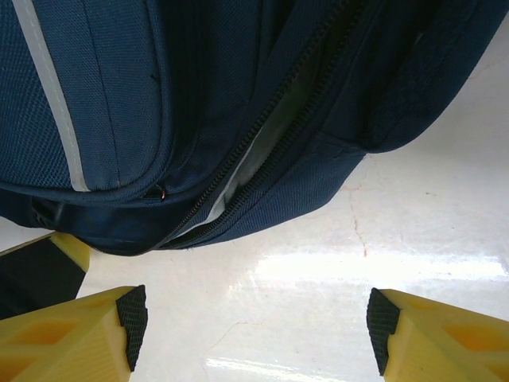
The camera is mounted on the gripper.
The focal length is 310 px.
what side of the gripper is the backpack at (x=167, y=123) on, horizontally speaking, in this image? Answer: left
For the zip at (x=255, y=182) to reach the backpack at (x=167, y=123), which vertical direction in the image does it need to move? Answer: up
As the image shows it, is the backpack at (x=167, y=123) left or right of the zip at (x=255, y=182)? Answer: left
